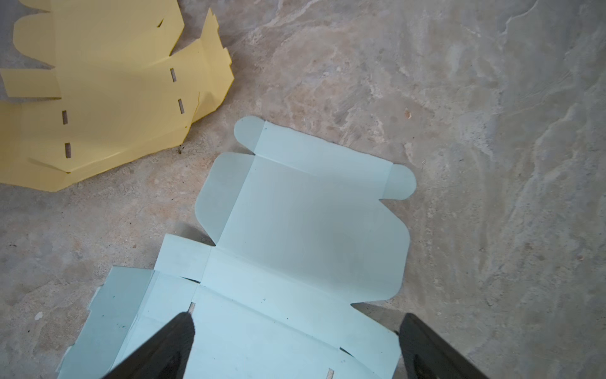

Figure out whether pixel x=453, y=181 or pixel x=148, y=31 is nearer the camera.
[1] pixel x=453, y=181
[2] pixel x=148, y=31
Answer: 1
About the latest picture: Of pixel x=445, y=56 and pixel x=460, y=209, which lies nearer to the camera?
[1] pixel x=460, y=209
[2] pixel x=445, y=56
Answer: 1
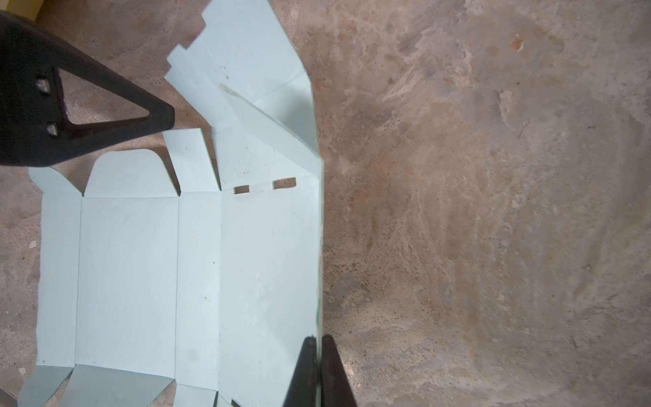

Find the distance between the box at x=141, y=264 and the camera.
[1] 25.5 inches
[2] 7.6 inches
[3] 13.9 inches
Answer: 2
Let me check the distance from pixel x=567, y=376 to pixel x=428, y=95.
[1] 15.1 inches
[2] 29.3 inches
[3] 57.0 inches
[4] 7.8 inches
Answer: 4
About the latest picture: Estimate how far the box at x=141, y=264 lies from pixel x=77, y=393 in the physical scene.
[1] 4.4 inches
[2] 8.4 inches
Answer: 1
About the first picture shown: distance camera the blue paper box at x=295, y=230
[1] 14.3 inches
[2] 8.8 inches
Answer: 2
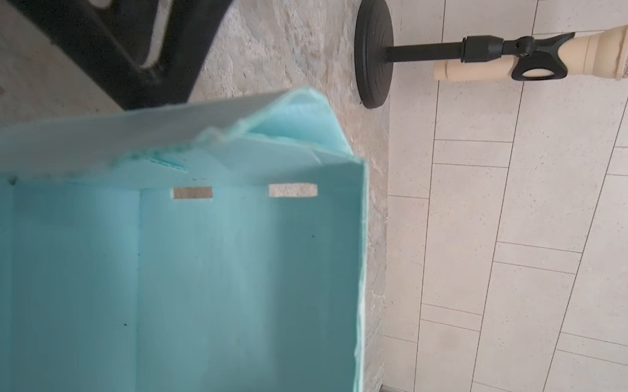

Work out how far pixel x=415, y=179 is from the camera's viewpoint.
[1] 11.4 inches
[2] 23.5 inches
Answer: 2
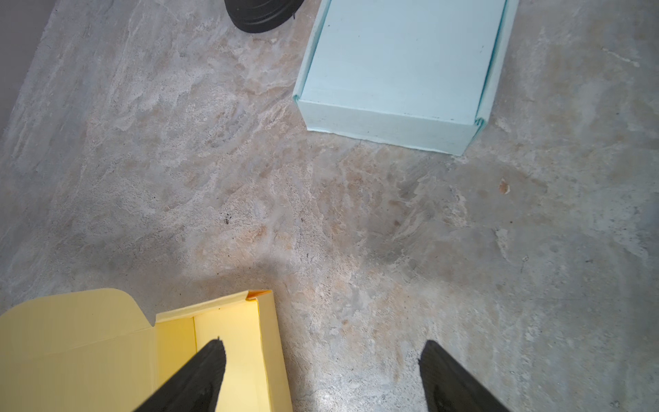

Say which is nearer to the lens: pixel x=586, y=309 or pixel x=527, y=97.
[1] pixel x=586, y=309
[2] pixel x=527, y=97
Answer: 1
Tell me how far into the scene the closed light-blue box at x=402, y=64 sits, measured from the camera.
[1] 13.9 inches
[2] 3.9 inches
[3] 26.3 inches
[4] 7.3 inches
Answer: 4
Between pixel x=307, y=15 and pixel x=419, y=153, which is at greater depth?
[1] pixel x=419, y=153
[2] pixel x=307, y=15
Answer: 2
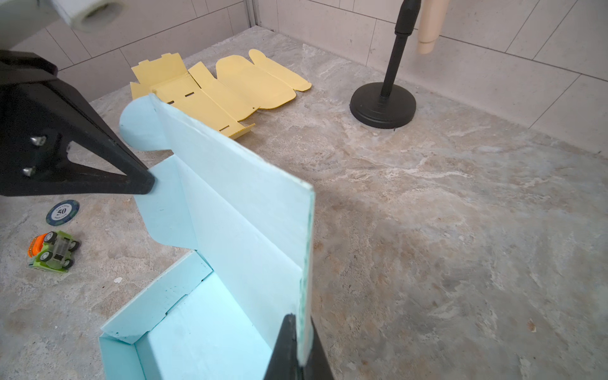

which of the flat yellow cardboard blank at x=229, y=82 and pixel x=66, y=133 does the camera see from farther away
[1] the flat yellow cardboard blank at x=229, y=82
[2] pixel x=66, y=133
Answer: 1
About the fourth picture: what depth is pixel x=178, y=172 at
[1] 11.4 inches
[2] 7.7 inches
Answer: 1
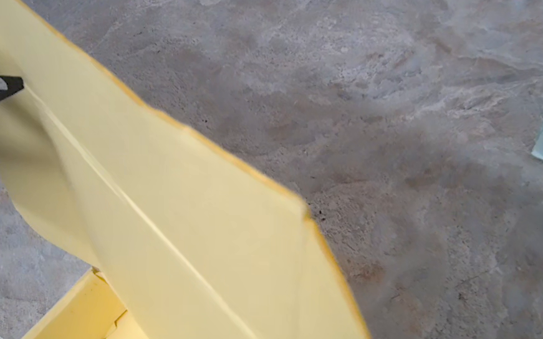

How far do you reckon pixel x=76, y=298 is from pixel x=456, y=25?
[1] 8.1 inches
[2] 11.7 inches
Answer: 2
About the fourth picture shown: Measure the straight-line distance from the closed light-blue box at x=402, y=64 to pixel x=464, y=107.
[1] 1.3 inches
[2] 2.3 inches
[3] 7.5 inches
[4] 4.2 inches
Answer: 2
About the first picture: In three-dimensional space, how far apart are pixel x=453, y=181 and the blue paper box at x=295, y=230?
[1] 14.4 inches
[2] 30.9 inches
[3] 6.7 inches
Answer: 3
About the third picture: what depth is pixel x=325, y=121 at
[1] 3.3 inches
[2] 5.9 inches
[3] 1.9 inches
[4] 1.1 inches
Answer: 1
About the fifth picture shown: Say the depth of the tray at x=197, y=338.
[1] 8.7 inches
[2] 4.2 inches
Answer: 1
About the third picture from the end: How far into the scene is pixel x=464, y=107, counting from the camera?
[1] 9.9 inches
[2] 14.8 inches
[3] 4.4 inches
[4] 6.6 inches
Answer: 4
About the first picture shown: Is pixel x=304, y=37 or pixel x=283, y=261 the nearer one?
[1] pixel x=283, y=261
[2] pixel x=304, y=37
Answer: 1
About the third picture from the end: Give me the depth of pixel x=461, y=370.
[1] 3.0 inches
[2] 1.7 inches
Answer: 1
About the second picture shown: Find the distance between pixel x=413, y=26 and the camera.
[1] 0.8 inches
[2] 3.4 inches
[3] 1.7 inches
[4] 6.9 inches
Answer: 4
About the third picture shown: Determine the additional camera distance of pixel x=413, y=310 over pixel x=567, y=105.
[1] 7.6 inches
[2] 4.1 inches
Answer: 1
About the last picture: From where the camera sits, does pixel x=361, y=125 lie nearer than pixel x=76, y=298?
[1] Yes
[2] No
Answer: 2
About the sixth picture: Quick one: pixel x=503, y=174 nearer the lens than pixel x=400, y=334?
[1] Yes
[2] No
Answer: 2
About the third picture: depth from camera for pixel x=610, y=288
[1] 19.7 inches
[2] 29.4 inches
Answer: 1
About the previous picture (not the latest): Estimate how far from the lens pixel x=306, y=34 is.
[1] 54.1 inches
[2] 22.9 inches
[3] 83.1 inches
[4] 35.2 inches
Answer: 2
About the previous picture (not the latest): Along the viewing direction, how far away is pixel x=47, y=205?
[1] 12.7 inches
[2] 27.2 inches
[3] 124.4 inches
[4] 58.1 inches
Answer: 1
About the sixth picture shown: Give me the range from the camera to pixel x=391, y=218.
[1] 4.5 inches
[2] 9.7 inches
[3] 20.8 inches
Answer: 2
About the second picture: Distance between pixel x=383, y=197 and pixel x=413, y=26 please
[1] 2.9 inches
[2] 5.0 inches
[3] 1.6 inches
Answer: 2
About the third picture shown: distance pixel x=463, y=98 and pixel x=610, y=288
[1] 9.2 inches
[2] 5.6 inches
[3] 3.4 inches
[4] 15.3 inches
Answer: 4
